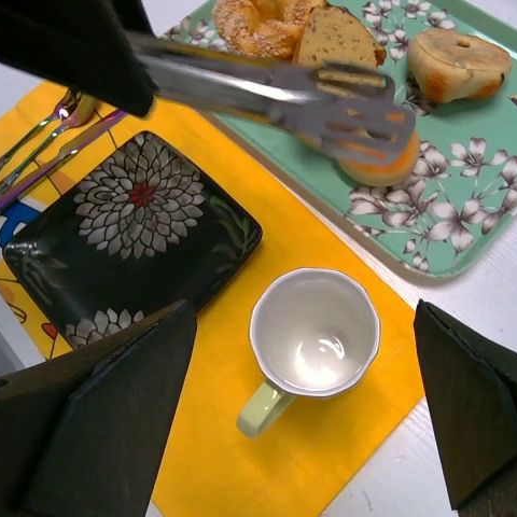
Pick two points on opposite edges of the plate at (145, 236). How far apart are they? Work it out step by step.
Physical size ≈ 19.6 cm
Edges: (50, 320), (214, 182)
Size in the image = sqrt((214 - 50)^2 + (320 - 182)^2) = 214 px
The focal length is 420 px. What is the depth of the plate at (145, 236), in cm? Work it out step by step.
Depth = focal length * physical size / size in the image = 420 * 19.6 / 214 = 38.5 cm
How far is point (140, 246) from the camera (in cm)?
41.1
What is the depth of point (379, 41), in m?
0.495
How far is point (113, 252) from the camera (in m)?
0.411
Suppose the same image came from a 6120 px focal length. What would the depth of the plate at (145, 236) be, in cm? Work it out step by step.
Depth = focal length * physical size / size in the image = 6120 * 19.6 / 214 = 560.5 cm
